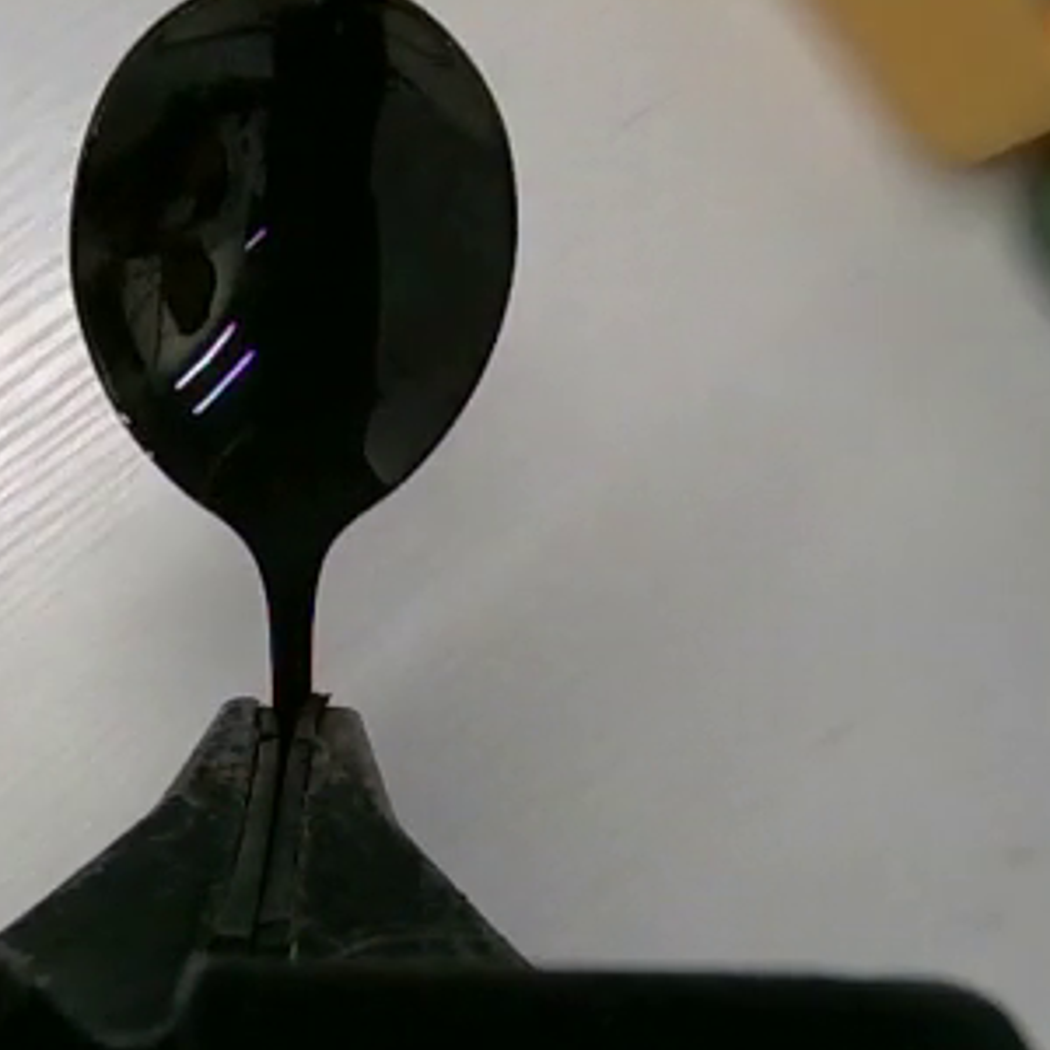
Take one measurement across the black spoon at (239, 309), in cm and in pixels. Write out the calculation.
Real span ~ 3.9 cm
Edges: (70, 220), (450, 422)
Span in the image = sqrt((450 - 70)**2 + (422 - 220)**2) = 430 px
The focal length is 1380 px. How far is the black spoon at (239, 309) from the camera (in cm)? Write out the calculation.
Depth = focal length * real span / span in the image = 1380 * 3.9 / 430 = 12.5 cm
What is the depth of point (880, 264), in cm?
30.2
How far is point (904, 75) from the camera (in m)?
0.28
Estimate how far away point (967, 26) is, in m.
0.26
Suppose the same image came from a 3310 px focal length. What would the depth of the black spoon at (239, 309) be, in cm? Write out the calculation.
Depth = focal length * real span / span in the image = 3310 * 3.9 / 430 = 30.0 cm
